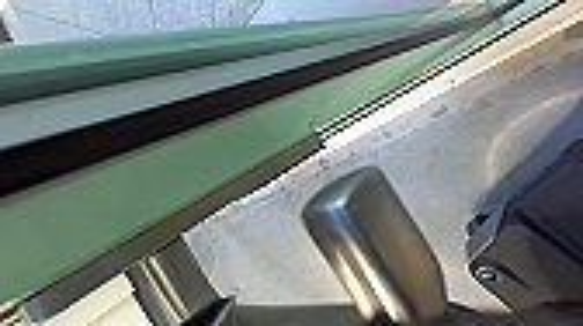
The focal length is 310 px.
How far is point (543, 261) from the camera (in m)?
0.777
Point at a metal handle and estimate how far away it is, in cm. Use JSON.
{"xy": [376, 230], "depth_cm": 14.1}
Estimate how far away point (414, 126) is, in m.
1.103
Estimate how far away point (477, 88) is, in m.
0.929
